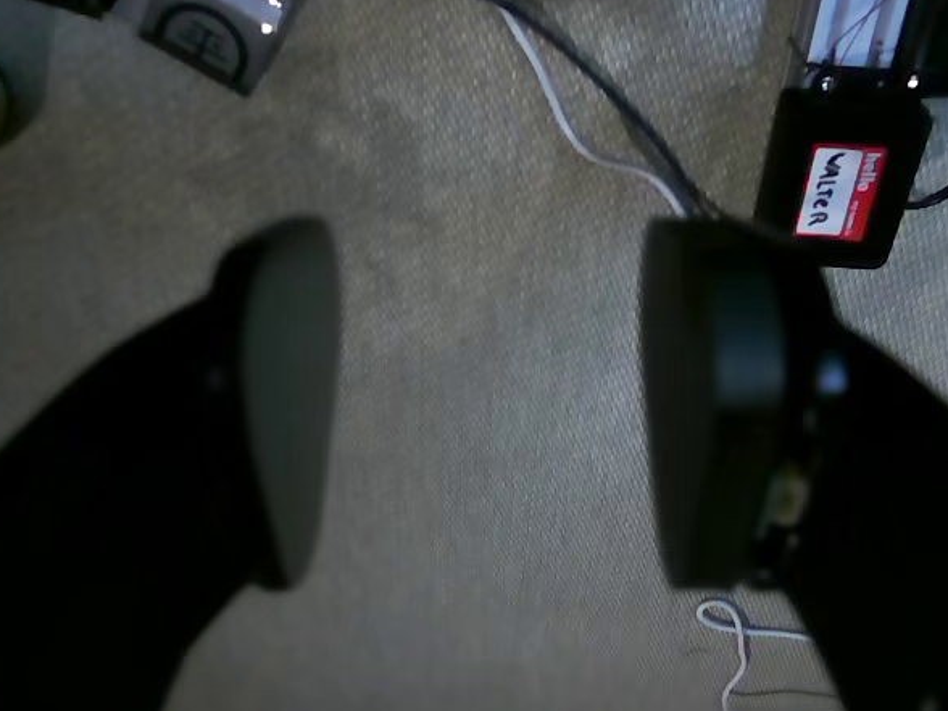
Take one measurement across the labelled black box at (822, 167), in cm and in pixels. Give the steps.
Real span ≈ 9.8 cm
Opposite edges: (766, 154), (909, 188)
Span in pixels = sqrt((909 - 766)^2 + (188 - 154)^2) = 147 px
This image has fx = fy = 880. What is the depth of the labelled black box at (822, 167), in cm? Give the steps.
Distance = focal length * real span / span in pixels = 880 * 9.8 / 147 = 58.7 cm
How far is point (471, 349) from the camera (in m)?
0.81
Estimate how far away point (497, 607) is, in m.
1.00
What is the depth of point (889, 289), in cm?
77.5
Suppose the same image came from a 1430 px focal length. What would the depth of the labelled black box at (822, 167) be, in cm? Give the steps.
Distance = focal length * real span / span in pixels = 1430 * 9.8 / 147 = 95.3 cm
